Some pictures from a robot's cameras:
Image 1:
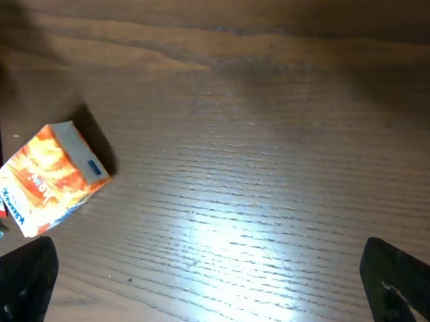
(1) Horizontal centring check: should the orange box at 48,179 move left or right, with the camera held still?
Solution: Right.
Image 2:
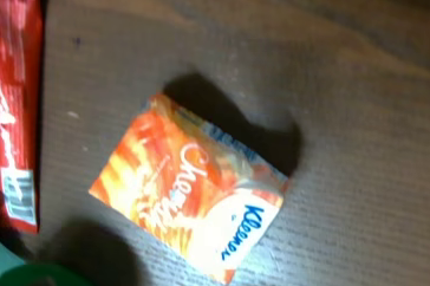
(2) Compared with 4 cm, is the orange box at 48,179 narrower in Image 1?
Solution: No.
